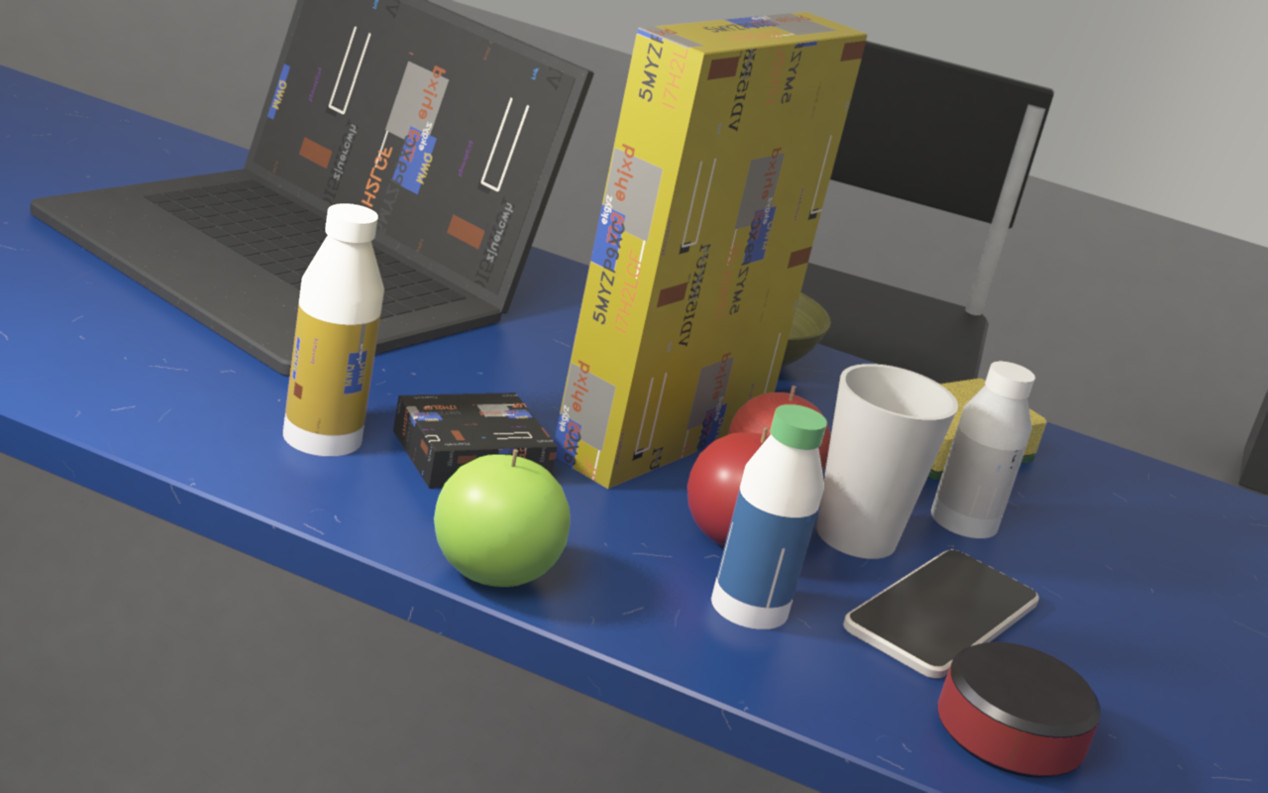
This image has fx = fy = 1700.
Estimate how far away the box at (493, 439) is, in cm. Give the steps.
Physical span ~ 9.8 cm
Endpoints: (399, 442), (550, 438)
Apparent span = sqrt((550 - 399)**2 + (442 - 438)**2) = 151 px
Depth = focal length * physical span / apparent span = 1700 * 9.8 / 151 = 110.3 cm
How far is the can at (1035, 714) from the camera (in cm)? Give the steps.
Physical span ~ 8.2 cm
Endpoints: (944, 685), (1093, 734)
Apparent span = sqrt((1093 - 944)**2 + (734 - 685)**2) = 157 px
Depth = focal length * physical span / apparent span = 1700 * 8.2 / 157 = 88.8 cm
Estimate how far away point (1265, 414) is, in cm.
352.5
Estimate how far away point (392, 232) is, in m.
1.386
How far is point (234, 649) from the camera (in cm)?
238.5
